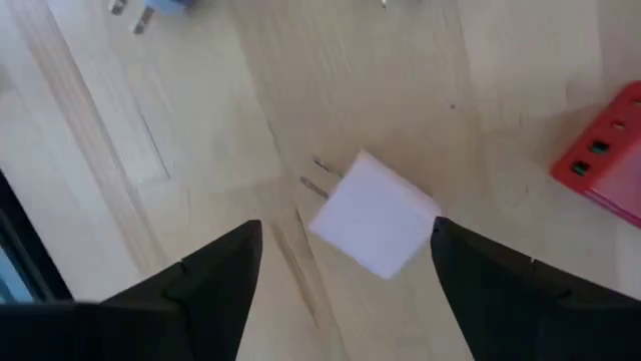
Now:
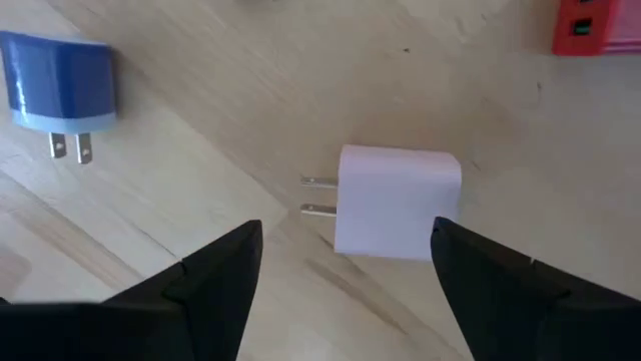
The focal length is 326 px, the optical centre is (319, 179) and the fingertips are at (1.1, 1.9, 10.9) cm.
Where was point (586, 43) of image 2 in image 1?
[578, 182]
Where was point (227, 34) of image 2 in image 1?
[328, 13]
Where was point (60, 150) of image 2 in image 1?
[117, 8]
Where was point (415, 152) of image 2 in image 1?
[412, 187]
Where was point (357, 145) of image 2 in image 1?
[371, 155]
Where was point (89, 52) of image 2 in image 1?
out of view
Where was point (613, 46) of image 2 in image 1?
[595, 195]
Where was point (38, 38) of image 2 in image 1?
out of view
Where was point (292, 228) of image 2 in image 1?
[278, 190]
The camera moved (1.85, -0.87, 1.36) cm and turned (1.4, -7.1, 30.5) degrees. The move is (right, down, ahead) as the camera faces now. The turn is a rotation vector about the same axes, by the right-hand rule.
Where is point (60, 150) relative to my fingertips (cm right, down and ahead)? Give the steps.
Same point in image 1: (117, 8)
Lens distortion: small
With the camera's turn undone = (117, 8) rotated by (-1.4, 7.1, -30.5) degrees = (119, 135)
Disparity in x = 119 - 60 = 59 px
Pixels from centre = 119 - 319 = -200 px
Depth = (focal length * move right - pixels from centre * move ahead) / disparity = (326 * 1.85 - (-200) * 1.36) / 59 = (603.1 - (-272)) / 59 = 875.1 / 59 = 14.8 cm
Right of the camera = (x - centre x) * depth / focal length = (60 - 319) * 14.8 / 326 = -11.8 cm
Down from the camera = (y - centre y) * depth / focal length = (150 - 179) * 14.8 / 326 = -1.3 cm
Offset = (right, down, depth) - fingertips = (-11.8, -1.3, 14.8) - (1.1, 1.9, 10.9) = (-12.9, -3.2, 3.9) cm
Would closing now pinch that exact spot? no
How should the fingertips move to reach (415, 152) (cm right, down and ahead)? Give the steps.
Same point in image 1: (412, 187)
Lens distortion: small
With the camera's turn undone = (412, 187) rotated by (-1.4, 7.1, -30.5) degrees = (448, 134)
Disparity in x = 448 - 415 = 33 px
Pixels from centre = 448 - 319 = 129 px
Depth = (focal length * move right - pixels from centre * move ahead) / disparity = (326 * 1.85 - 129 * 1.36) / 33 = (603.1 - 175.44) / 33 = 427.66 / 33 = 13.0 cm
Right of the camera = (x - centre x) * depth / focal length = (415 - 319) * 13.0 / 326 = 3.8 cm
Down from the camera = (y - centre y) * depth / focal length = (152 - 179) * 13.0 / 326 = -1.1 cm
Offset = (right, down, depth) - fingertips = (3.8, -1.1, 13.0) - (1.1, 1.9, 10.9) = (2.7, -3.0, 2.1) cm
Would closing now pinch that exact spot? no
